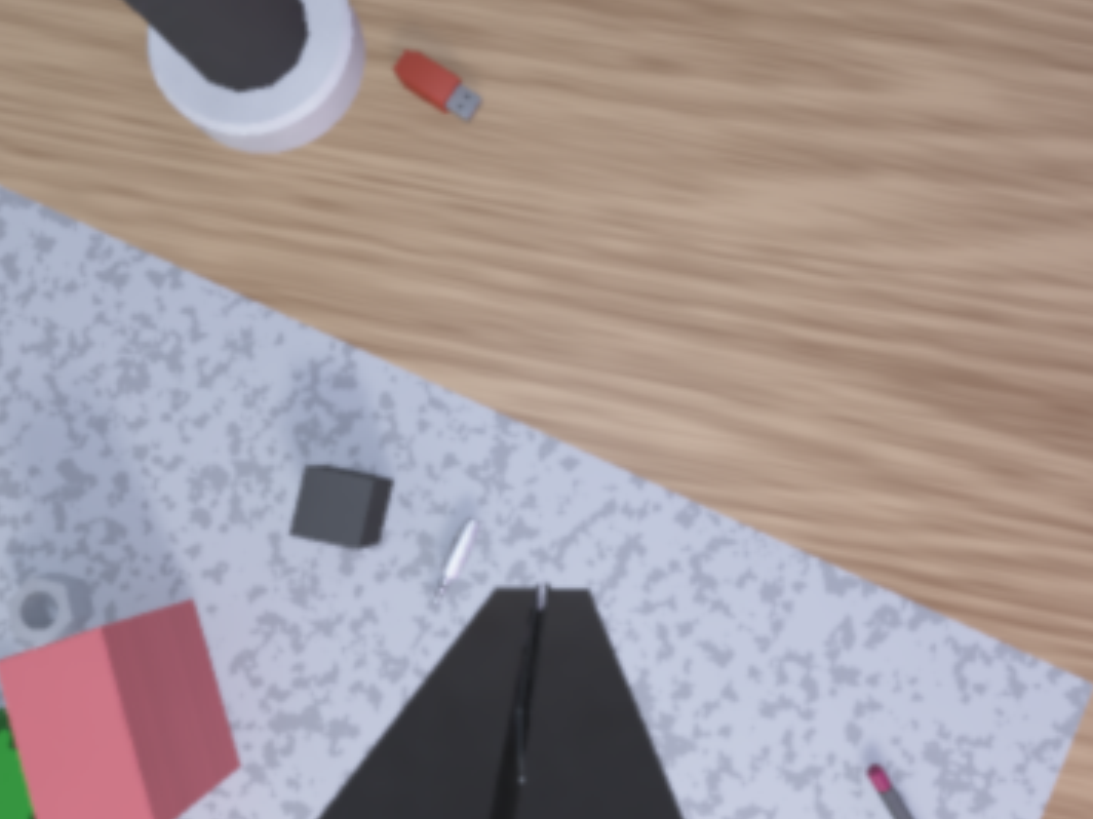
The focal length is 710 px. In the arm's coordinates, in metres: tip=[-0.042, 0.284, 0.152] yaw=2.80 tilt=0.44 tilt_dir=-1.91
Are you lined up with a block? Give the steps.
Block: at (340, 506)
Going straight down, the gripper lands at: (574, 534)
Error right in the picture ≈ -0.092 m
Error up in the picture ≈ 0.012 m
Picture right, in the arm's axes = (cos(yaw), sin(yaw)) = (cos(2.80), sin(2.80)) = (-0.942, 0.335)
Picture up, in the arm's axes = (-sin(yaw), cos(yaw)) = (-0.335, -0.942)
Move = error right × picture right + error up × picture up = -0.092 × (-0.942, 0.335) + 0.012 × (-0.335, -0.942) = (0.083, -0.042) m
Target = tip + move = (-0.042, 0.284) + (0.083, -0.042) = (0.041, 0.242) m
Length of the move = √(0.083² + (-0.042)²) = 0.093 m
Lined up (within 0.02 m)? 0.093 ≥ 0.02, so no
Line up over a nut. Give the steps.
Nut: at (35, 608)
Going straight down, the gripper lands at: (574, 534)
Error right in the picture ≈ -0.232 m
Error up in the picture ≈ -0.034 m
Picture right, in the arm's axes = (cos(yaw), sin(yaw)) = (cos(2.80), sin(2.80)) = (-0.942, 0.335)
Picture up, in the arm's axes = (-sin(yaw), cos(yaw)) = (-0.335, -0.942)
Move = error right × picture right + error up × picture up = -0.232 × (-0.942, 0.335) + (-0.034) × (-0.335, -0.942) = (0.230, -0.046) m
Target = tip + move = (-0.042, 0.284) + (0.230, -0.046) = (0.188, 0.238) m
Length of the move = √(0.230² + (-0.046)²) = 0.235 m
Lined up already (within 0.02 m)? 0.235 ≥ 0.02, so no
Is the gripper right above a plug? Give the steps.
Plug: at (457, 555)
Going straight down, the gripper lands at: (574, 534)
Error right in the picture ≈ -0.050 m
Error up in the picture ≈ -0.009 m
Picture right, in the arm's axes = (cos(yaw), sin(yaw)) = (cos(2.80), sin(2.80)) = (-0.942, 0.335)
Picture up, in the arm's axes = (-sin(yaw), cos(yaw)) = (-0.335, -0.942)
Move = error right × picture right + error up × picture up = -0.050 × (-0.942, 0.335) + (-0.009) × (-0.335, -0.942) = (0.050, -0.008) m
Target = tip + move = (-0.042, 0.284) + (0.050, -0.008) = (0.008, 0.276) m
Length of the move = √(0.050² + (-0.008)²) = 0.051 m
Lined up (within 0.02 m)? 0.051 ≥ 0.02, so no
